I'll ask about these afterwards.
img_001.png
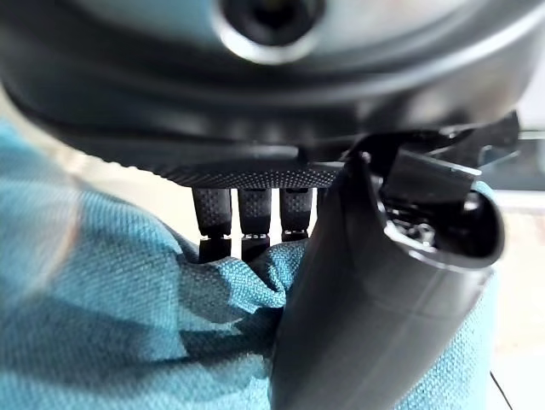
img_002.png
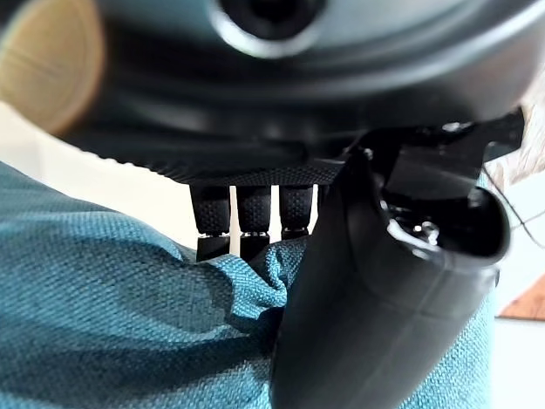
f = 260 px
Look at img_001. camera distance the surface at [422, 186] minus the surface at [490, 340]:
-55 millimetres
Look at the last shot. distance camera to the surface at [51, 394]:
89 millimetres
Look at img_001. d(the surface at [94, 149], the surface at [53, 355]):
71 millimetres
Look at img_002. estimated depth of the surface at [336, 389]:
88 millimetres
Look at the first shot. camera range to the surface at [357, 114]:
57 millimetres
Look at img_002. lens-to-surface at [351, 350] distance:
82 millimetres
